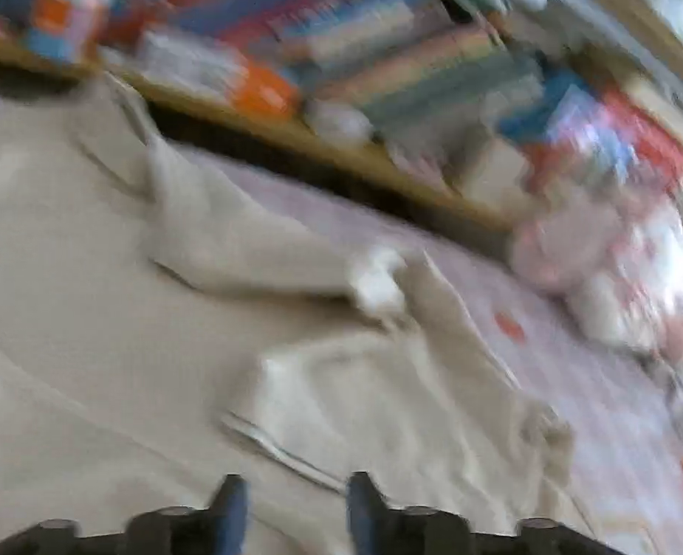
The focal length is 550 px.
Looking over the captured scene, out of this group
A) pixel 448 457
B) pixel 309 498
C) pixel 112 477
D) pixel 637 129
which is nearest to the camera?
pixel 112 477

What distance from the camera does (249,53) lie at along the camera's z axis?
0.503 m

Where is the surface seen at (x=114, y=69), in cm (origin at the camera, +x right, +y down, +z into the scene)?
(-19.6, -19.1, 43.7)

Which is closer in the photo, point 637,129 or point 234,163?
point 234,163

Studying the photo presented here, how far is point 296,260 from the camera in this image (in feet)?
1.095

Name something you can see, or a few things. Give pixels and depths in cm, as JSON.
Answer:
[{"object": "shirt", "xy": [40, 287], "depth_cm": 26.7}]

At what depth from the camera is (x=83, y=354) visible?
0.248 meters

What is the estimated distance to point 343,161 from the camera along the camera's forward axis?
52.2 centimetres

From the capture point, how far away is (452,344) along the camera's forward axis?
0.369 m

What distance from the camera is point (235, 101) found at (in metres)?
0.479

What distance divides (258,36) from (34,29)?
0.210m

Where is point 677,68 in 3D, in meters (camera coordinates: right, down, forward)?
(0.396, -0.259, 0.532)

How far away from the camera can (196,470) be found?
22.9cm

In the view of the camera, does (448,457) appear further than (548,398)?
No

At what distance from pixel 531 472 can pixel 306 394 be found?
0.522 feet

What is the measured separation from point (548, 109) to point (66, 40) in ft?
1.631

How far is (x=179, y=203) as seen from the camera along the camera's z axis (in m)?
0.340

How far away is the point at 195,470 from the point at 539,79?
54.5cm
